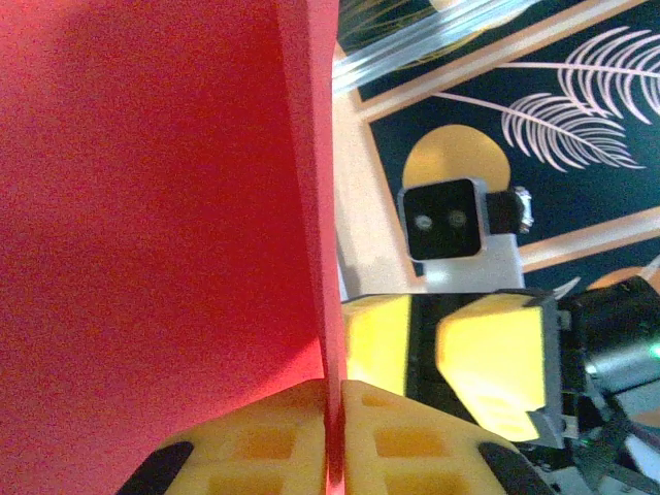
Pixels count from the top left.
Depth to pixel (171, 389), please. I'd say 9.7 centimeters.
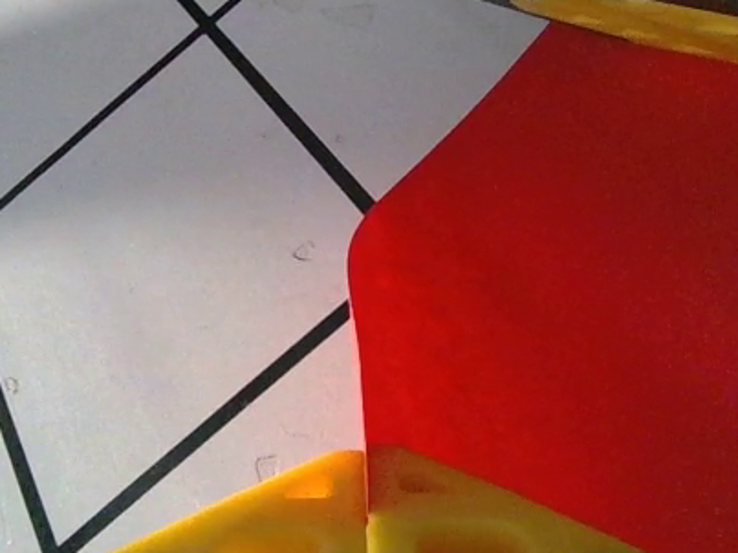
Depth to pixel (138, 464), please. I'd say 15.8 centimeters.
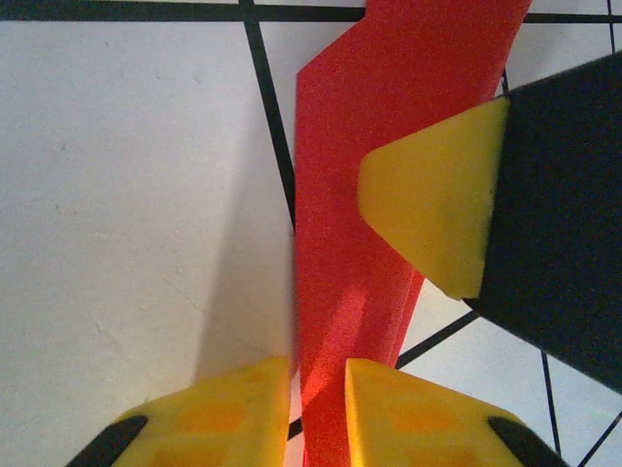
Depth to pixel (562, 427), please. I'd say 17.0 centimeters.
